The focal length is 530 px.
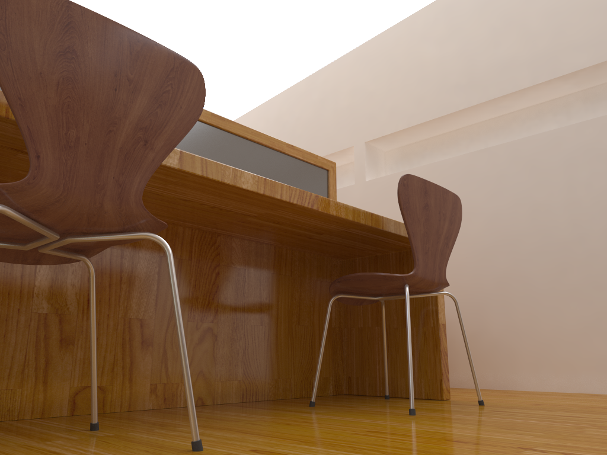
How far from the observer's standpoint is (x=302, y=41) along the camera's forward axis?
4.10 m

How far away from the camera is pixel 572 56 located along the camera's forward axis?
99.0 inches

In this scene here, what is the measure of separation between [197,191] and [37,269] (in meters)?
0.46

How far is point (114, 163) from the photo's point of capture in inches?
33.8

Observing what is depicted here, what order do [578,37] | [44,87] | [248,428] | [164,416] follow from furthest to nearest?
[578,37], [164,416], [248,428], [44,87]

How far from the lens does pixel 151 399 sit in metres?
1.53

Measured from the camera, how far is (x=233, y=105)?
4582 mm

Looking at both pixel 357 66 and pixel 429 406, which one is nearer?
pixel 429 406

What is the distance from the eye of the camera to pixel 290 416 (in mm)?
1346

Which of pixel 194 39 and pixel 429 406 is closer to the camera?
pixel 429 406

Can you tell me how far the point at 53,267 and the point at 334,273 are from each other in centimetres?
116

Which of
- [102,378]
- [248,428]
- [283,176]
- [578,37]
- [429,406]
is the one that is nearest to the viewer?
[248,428]

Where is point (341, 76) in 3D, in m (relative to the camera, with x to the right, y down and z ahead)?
(0.26, -1.02, 3.56)

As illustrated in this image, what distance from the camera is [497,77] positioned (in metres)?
2.77

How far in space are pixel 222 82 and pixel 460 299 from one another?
10.1 feet

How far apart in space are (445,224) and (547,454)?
3.13 feet

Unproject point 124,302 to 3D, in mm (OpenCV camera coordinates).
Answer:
(-515, 216, 1515)

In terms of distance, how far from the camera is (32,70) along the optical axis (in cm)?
77

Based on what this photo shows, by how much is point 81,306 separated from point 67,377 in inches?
7.3

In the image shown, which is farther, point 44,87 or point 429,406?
point 429,406

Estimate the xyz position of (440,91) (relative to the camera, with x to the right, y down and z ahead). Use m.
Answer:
(0.78, -0.78, 3.00)

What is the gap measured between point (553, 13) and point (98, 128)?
2540 millimetres

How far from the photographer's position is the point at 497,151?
8.83 feet
